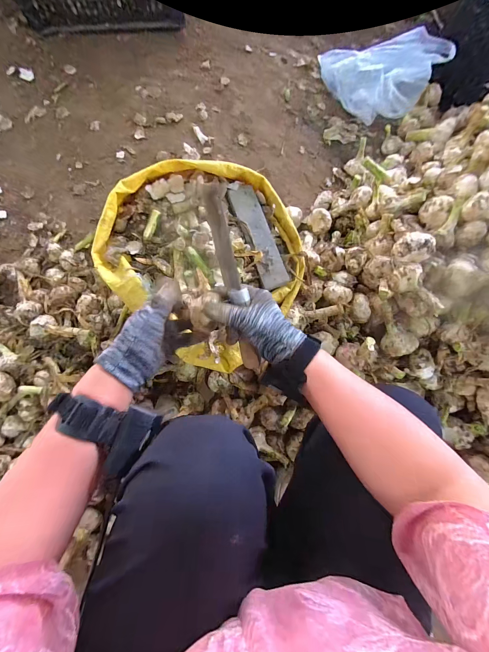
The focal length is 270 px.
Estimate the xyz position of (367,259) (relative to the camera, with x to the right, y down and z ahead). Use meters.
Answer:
(0.247, -0.134, 0.538)

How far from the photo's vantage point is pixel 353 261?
1.728 ft

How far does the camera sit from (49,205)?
27.69 inches

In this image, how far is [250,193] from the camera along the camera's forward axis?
500 mm

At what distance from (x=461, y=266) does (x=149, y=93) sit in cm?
88.7

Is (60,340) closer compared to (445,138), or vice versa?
(60,340)

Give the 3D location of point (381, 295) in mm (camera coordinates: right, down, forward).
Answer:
(240, -54, 469)

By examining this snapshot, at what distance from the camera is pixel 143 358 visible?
29.8cm

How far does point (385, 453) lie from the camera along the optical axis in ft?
0.871

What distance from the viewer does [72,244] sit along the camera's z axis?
0.683 meters

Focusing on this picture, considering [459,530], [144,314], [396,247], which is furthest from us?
[396,247]

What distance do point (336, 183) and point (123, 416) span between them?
29.91 inches

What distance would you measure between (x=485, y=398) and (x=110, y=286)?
2.283 feet

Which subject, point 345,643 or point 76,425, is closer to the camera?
point 345,643

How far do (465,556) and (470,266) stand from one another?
0.436 m

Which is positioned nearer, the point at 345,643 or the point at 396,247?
the point at 345,643

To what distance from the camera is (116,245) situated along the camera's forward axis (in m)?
0.469

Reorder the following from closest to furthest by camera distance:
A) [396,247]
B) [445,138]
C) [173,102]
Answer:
[396,247] < [445,138] < [173,102]

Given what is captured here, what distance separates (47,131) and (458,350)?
43.73 inches

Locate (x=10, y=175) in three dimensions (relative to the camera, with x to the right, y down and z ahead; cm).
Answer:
(-62.9, -40.4, 71.9)

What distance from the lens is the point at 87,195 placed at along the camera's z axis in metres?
0.700

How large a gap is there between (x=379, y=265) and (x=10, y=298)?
0.845 metres

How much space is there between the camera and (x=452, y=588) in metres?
0.192
